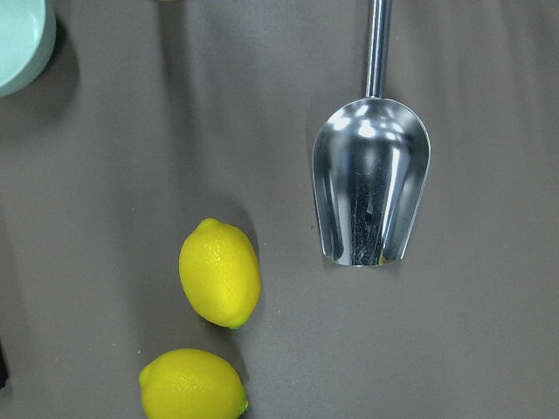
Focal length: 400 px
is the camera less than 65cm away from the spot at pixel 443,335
yes

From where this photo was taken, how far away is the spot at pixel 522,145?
approximately 37.3cm

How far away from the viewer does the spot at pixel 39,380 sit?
approximately 37.6cm

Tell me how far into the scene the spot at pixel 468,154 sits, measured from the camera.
approximately 37.3cm

